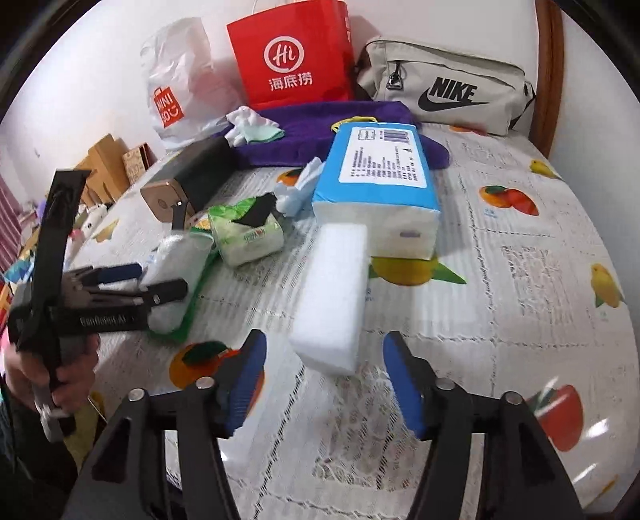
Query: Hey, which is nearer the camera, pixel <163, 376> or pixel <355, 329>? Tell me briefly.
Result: Going with pixel <355, 329>.
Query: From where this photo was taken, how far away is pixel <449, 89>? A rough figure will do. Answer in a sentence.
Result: The camera is 0.31 m from pixel <449, 89>.
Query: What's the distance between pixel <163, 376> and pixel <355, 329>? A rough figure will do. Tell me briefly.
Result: Close to 0.16 m.
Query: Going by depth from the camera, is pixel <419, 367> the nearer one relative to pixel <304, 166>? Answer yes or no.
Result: Yes
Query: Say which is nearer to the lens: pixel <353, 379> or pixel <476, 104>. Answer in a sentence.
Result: That's pixel <353, 379>.
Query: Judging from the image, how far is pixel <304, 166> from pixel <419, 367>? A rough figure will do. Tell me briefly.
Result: 0.29 m
